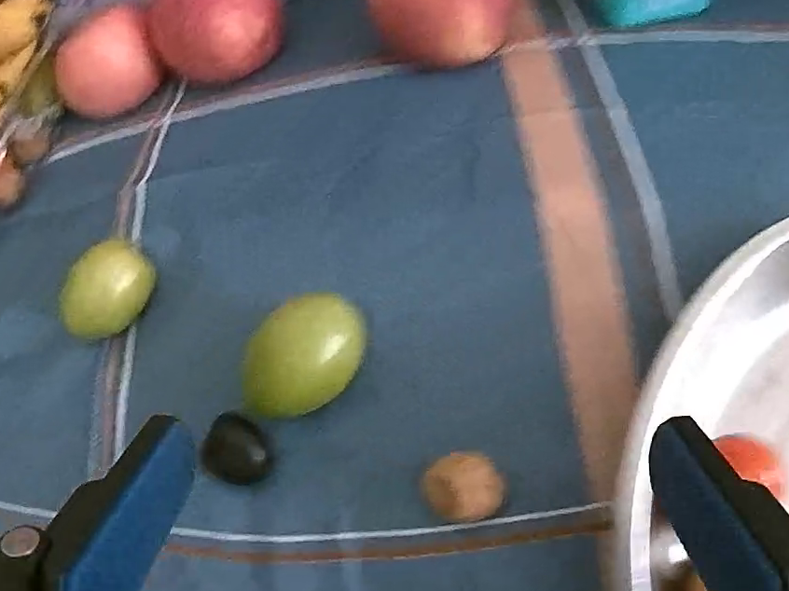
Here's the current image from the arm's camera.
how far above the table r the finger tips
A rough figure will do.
77 millimetres

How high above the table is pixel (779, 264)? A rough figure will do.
21 millimetres

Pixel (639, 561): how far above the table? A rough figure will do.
29 millimetres

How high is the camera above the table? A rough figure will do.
208 millimetres

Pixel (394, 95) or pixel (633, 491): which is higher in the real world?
pixel (633, 491)

